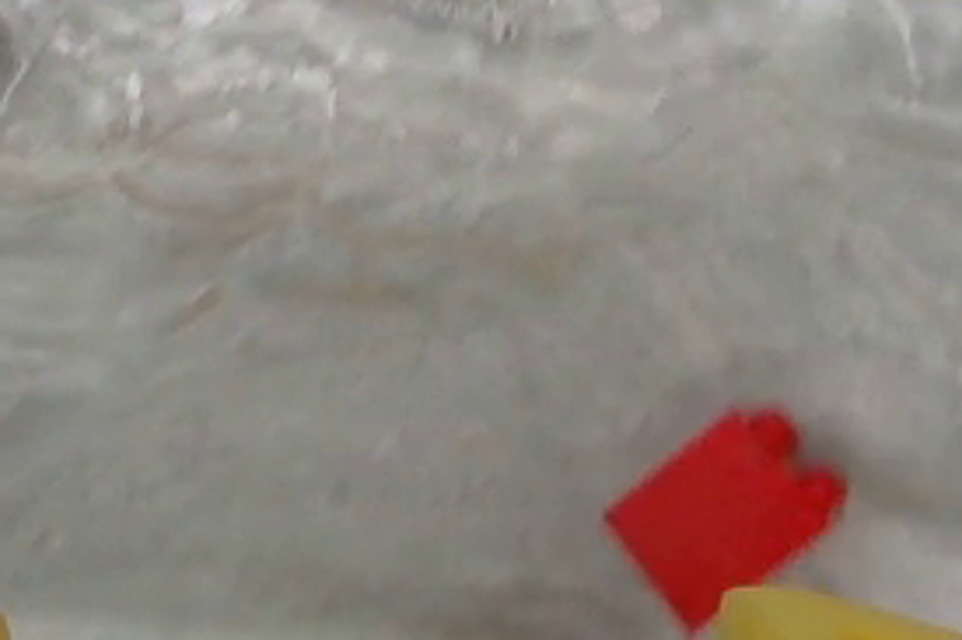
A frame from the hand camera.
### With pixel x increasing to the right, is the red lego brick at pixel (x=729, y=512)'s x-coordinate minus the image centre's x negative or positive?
positive

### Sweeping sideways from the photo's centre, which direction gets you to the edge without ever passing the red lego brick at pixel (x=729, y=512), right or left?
left

